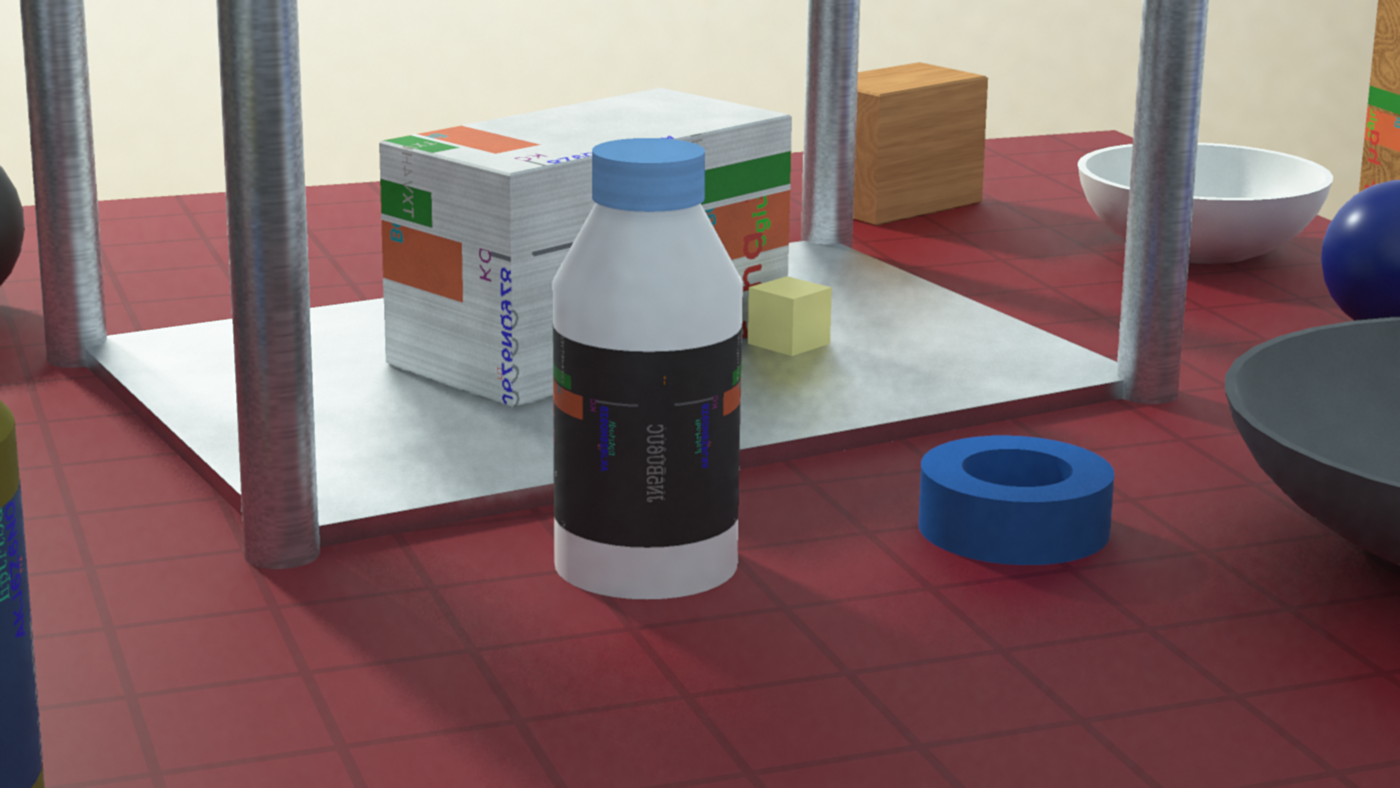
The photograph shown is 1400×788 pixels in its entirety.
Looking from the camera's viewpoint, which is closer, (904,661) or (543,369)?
(904,661)

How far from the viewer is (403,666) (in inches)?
24.29

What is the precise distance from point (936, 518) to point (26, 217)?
506 mm

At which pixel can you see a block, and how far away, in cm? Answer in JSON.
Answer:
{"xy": [918, 141], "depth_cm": 104.7}

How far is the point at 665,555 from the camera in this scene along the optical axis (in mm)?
656

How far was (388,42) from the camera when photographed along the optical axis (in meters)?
3.222

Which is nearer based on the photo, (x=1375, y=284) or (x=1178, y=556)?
(x=1178, y=556)

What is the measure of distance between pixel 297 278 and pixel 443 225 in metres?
0.142

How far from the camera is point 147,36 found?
3.213 meters

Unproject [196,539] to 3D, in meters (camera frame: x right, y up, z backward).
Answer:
(-0.144, -0.042, -0.696)

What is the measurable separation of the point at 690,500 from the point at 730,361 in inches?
1.53

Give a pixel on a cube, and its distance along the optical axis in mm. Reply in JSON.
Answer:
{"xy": [789, 315], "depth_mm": 842}

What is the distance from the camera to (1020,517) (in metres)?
0.681

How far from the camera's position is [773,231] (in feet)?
2.822

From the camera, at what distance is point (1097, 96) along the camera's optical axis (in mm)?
3264

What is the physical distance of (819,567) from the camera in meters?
0.682

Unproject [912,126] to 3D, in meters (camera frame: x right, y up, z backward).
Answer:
(0.091, 0.114, -1.043)

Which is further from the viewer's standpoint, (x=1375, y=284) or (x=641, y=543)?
(x=1375, y=284)

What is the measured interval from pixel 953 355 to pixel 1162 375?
0.241 feet
